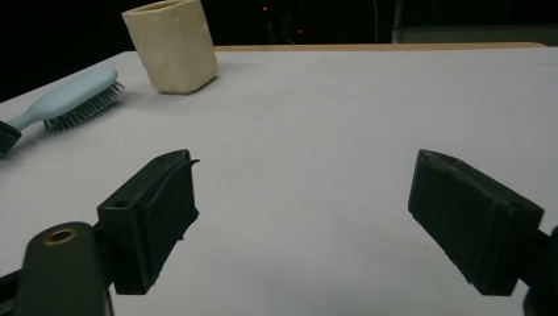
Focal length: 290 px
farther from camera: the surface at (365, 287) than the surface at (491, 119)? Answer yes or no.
no
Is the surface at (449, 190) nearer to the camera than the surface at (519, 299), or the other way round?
the surface at (449, 190)
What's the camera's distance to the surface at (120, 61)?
roughly 0.618 metres
